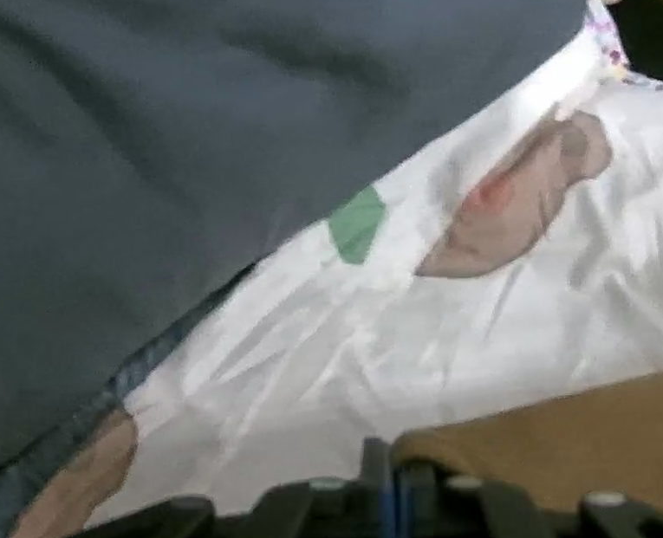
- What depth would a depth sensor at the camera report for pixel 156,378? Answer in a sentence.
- I'd say 31.1 centimeters.
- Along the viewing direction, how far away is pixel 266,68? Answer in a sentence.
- Pixel 266,68 sits about 25.8 centimeters away.
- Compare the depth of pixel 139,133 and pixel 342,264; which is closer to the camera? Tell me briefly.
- Closer: pixel 139,133
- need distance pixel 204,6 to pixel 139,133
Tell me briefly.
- Somewhere around 5.4 centimeters.
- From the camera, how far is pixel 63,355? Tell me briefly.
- About 23.3 centimeters.
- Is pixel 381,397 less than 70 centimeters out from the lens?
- yes
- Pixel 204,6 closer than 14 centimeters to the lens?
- no
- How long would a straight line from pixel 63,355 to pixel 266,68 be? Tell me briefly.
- Roughly 14.1 centimeters in a straight line.
